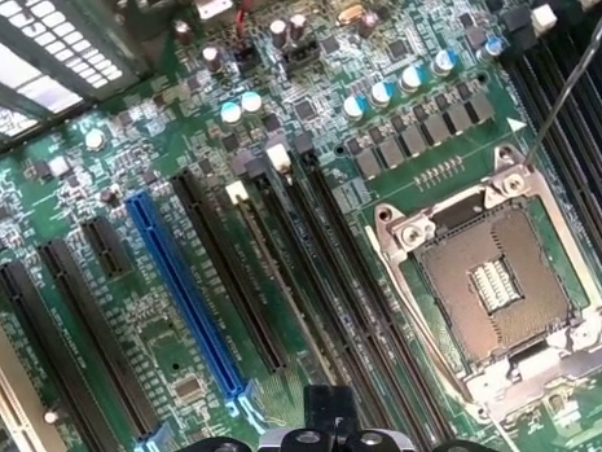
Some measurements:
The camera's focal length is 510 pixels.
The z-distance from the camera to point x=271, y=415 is 21.1 centimetres.
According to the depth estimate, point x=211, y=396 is 21.1 centimetres from the camera.
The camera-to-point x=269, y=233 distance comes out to 21.2 centimetres.
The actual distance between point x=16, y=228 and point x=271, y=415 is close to 13.3 centimetres.
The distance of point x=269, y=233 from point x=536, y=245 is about 11.1 centimetres.
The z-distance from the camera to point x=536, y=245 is 21.4 centimetres.
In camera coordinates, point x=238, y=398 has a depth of 19.5 centimetres.
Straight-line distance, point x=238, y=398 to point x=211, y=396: 2.1 centimetres.
